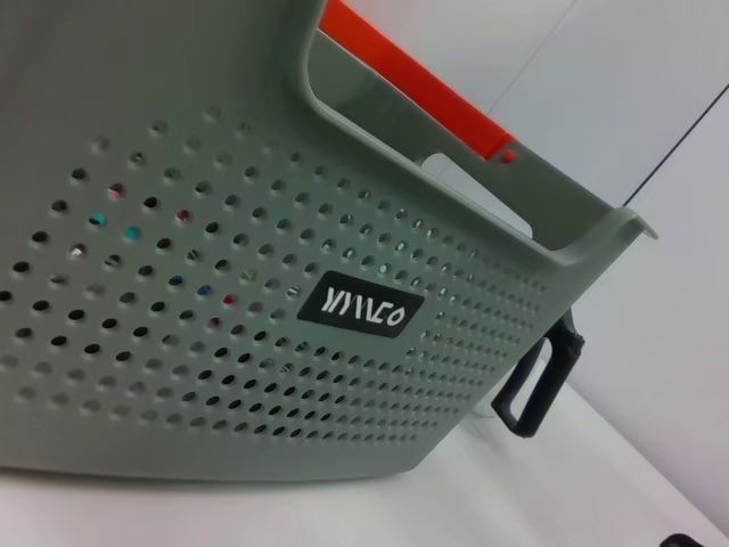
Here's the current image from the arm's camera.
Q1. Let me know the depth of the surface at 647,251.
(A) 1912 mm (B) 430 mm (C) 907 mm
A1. C

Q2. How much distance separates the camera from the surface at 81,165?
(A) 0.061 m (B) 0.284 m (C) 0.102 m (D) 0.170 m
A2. D

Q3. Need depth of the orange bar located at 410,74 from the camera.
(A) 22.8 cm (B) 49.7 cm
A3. B

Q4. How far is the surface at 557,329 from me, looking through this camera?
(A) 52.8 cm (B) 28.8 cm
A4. A

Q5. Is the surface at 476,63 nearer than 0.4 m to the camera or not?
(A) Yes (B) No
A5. B

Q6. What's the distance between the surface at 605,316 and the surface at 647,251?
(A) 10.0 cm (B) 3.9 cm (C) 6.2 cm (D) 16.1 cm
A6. A

